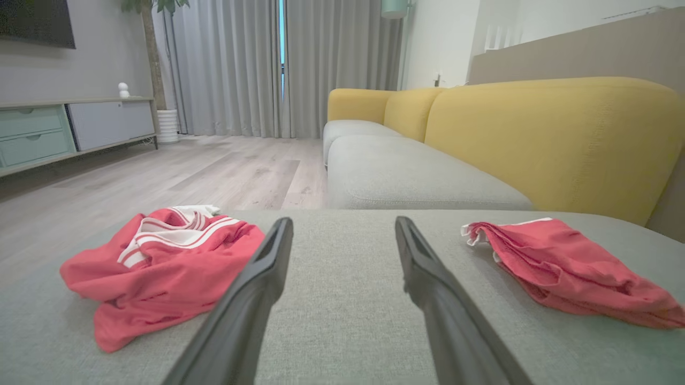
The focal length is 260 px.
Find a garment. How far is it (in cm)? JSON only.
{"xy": [158, 274], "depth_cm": 22.1}
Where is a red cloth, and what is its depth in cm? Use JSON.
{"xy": [571, 276], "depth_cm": 23.9}
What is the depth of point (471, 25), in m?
1.702
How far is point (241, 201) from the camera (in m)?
1.473
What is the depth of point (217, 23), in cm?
312.3
